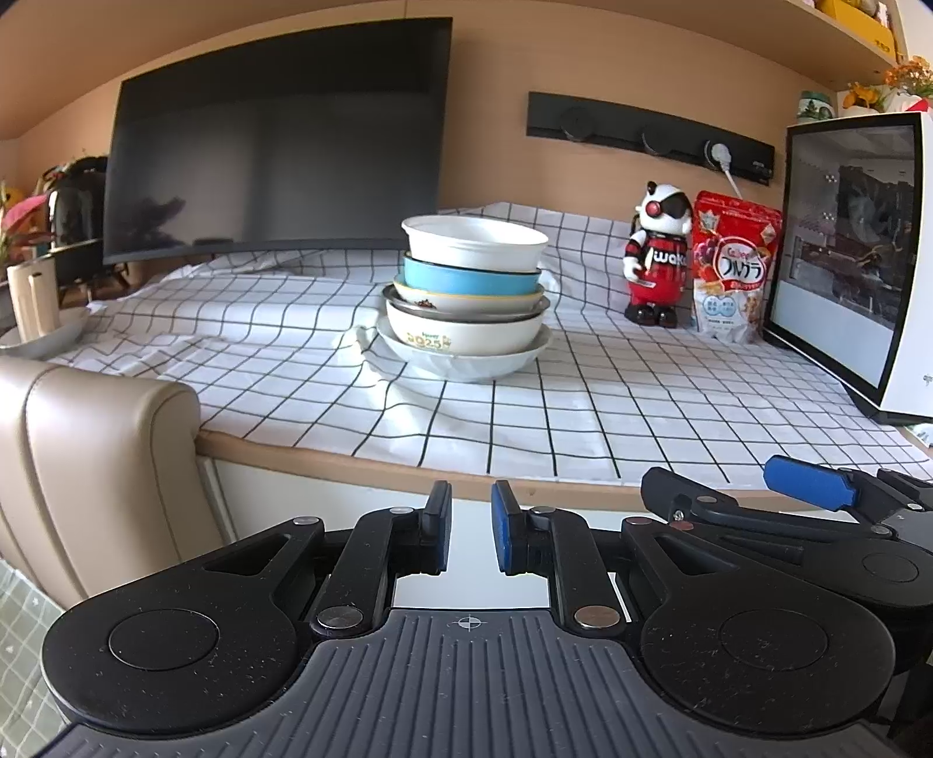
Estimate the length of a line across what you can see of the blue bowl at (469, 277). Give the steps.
Real span ≈ 13.9 cm
Edge pixels: (399, 270), (538, 289)
Span in pixels = sqrt((538 - 399)^2 + (289 - 270)^2) = 140 px
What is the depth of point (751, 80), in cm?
57.0
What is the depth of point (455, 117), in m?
0.69
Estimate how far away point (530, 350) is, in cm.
41.4
